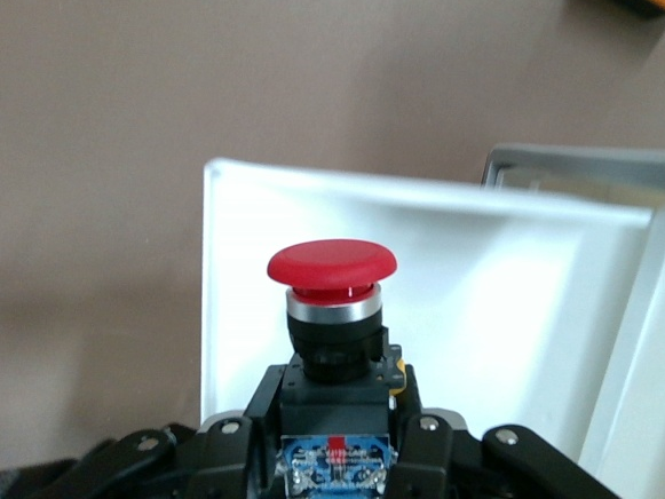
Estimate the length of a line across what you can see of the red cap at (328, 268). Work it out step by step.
Real span ≈ 3.9 cm
Endpoints: (267, 268), (396, 268)
Apparent span = 396 − 267 = 129 px
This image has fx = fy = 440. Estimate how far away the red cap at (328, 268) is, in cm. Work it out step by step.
Depth = focal length × real span / apparent span = 440 × 3.9 / 129 = 13.3 cm
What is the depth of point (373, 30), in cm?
34.0
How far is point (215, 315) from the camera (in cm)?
24.2
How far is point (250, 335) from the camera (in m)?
0.245
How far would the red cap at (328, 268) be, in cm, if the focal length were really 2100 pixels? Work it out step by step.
Depth = focal length × real span / apparent span = 2100 × 3.9 / 129 = 63.5 cm
